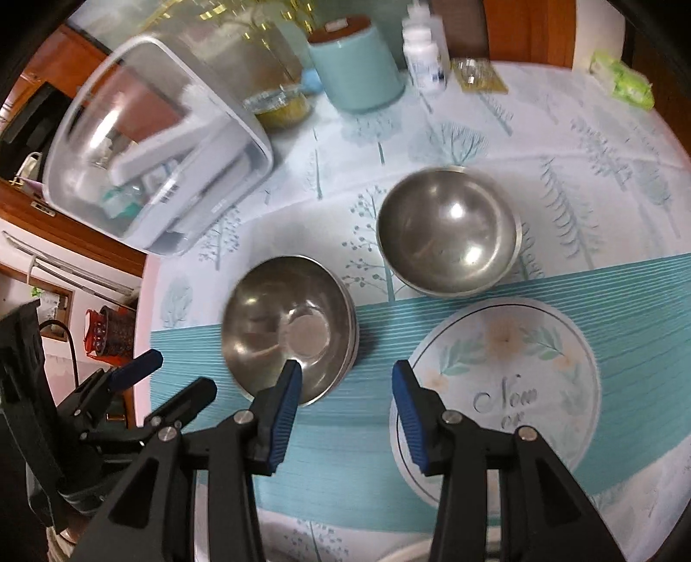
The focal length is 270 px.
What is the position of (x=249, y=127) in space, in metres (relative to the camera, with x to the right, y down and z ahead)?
(-0.118, -0.206, 0.255)

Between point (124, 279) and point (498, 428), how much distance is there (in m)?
1.540

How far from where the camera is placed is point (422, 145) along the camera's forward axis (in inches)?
10.39

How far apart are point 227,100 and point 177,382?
376mm

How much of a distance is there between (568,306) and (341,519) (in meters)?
0.297

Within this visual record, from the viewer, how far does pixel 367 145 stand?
0.955ft

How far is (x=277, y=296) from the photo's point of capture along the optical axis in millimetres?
220

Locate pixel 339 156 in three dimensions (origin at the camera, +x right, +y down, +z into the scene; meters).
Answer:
(-0.010, -0.180, 0.302)

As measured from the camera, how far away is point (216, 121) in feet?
0.749

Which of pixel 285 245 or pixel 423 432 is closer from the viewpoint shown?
pixel 423 432

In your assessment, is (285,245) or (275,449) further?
(285,245)

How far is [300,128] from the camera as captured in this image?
0.346 m

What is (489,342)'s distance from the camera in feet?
0.647

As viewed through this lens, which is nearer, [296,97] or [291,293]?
[291,293]

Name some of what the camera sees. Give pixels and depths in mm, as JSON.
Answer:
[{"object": "smaller steel bowl", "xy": [449, 234], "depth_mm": 202}, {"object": "flat floral plate", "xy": [510, 389], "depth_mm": 181}, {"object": "large steel bowl", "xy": [285, 329], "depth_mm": 229}]

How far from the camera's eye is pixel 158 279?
1.277 ft

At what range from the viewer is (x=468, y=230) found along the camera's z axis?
193 millimetres

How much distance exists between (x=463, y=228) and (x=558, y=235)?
11.0 cm
